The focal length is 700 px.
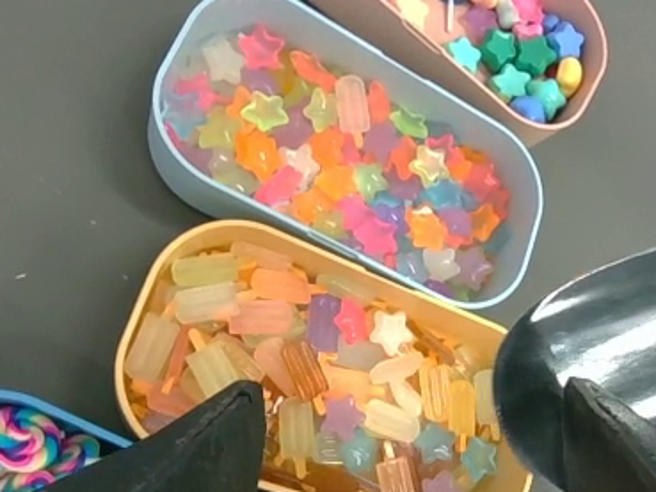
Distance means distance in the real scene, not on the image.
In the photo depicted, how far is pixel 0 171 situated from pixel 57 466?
0.128m

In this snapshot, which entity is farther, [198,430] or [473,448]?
[473,448]

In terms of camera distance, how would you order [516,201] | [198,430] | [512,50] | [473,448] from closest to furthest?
[198,430] → [473,448] → [516,201] → [512,50]

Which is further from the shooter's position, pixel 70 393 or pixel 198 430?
pixel 70 393

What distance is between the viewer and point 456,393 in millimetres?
335

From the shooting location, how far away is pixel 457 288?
34.5 centimetres

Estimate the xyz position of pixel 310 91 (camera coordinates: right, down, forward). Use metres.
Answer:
(-0.008, -0.074, 0.347)

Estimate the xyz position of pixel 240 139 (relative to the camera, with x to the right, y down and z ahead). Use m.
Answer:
(-0.039, -0.048, 0.332)

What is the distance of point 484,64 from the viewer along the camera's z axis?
40.4cm

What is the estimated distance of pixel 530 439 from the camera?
5.88 inches

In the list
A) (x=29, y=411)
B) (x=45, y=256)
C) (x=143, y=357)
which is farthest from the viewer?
(x=45, y=256)

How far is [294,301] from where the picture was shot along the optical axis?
0.318 meters

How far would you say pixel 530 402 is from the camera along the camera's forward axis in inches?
5.86

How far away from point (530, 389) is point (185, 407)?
0.178 metres

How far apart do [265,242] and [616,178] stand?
0.246 m

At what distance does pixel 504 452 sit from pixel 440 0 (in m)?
0.257

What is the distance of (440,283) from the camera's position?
34.1cm

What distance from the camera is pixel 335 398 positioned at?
1.023 ft

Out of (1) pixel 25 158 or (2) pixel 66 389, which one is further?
(1) pixel 25 158

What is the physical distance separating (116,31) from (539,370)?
275 mm

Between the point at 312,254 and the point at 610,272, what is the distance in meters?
0.174

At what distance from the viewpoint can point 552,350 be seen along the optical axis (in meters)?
0.147

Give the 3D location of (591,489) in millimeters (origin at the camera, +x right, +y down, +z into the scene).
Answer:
(47, 43, 116)
